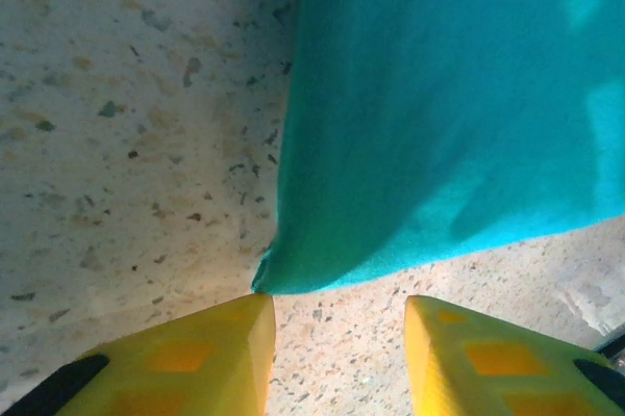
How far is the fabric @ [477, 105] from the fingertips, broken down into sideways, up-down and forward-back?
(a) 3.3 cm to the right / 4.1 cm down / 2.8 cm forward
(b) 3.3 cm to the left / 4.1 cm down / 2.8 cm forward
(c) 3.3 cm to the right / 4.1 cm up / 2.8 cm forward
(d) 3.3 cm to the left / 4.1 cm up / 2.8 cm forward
(c)
